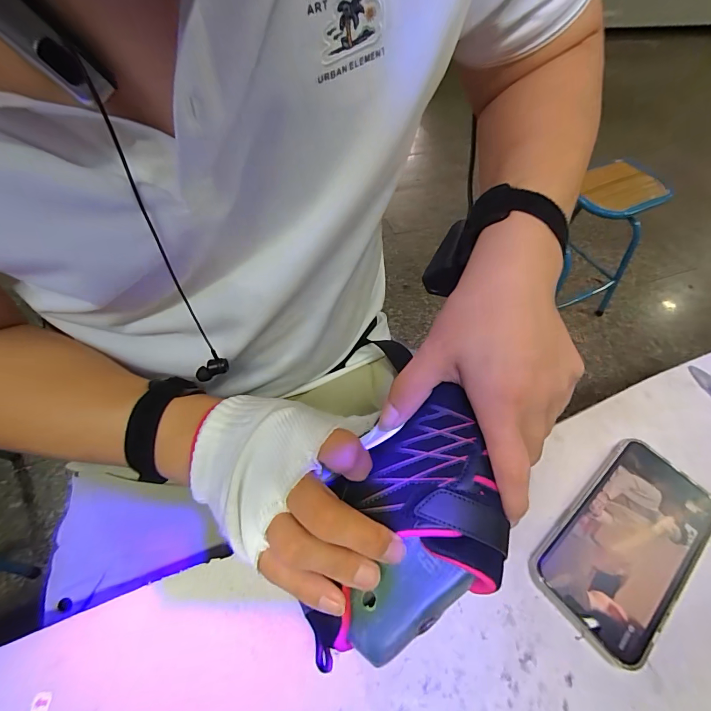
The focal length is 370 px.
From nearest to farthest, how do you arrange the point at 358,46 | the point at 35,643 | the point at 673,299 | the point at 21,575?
the point at 358,46, the point at 35,643, the point at 21,575, the point at 673,299

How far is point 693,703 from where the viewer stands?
9.39 inches

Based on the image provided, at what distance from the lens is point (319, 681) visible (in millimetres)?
234

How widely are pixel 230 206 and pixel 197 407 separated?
149 millimetres

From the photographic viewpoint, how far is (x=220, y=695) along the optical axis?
22.8cm

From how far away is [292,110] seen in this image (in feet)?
0.641

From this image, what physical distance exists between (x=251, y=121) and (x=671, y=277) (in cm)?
207.3

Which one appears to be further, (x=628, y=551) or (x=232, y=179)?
(x=628, y=551)

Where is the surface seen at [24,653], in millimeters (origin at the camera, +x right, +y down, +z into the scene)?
(-205, 185, 230)

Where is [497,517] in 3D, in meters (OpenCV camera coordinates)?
(0.085, 0.097, 0.223)

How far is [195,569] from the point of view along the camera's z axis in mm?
264

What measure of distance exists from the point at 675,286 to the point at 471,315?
6.383 feet

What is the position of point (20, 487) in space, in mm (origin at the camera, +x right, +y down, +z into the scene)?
(-909, 359, 1009)

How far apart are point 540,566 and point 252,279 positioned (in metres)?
0.299

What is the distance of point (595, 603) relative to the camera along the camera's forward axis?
0.256 m

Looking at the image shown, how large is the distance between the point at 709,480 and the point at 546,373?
0.702 ft

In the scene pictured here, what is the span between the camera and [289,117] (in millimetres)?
198

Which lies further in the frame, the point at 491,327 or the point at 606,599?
the point at 606,599

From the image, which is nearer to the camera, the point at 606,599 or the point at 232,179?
the point at 232,179

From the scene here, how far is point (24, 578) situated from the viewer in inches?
34.86

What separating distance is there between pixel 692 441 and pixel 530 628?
22.8 centimetres

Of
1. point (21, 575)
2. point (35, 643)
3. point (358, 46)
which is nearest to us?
point (358, 46)

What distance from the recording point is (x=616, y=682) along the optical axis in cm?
24.2
